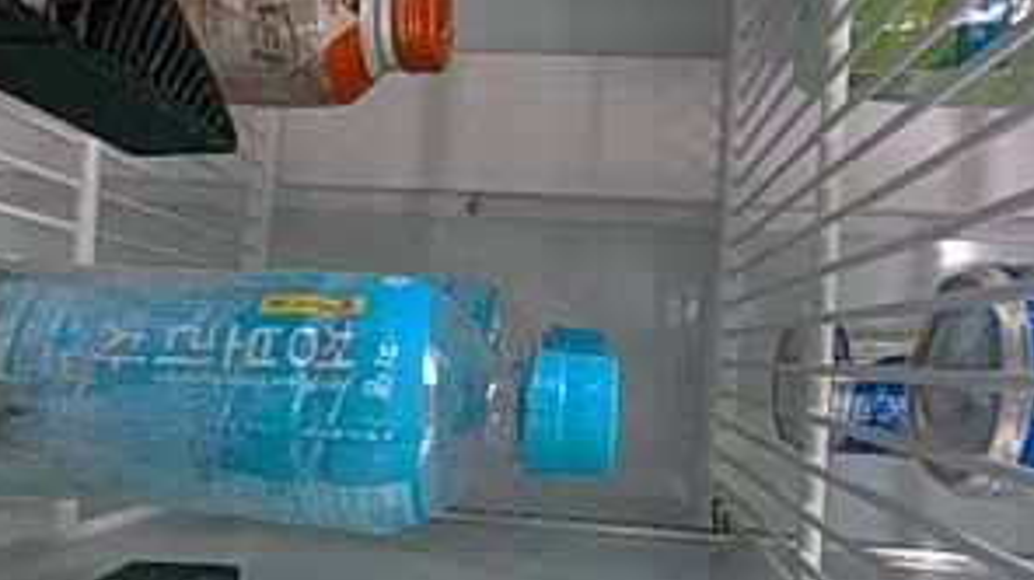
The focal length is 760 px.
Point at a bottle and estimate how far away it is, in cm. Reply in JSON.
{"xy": [267, 396], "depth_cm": 16.8}
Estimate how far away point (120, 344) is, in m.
0.175
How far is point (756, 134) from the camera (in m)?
0.384
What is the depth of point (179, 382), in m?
0.171
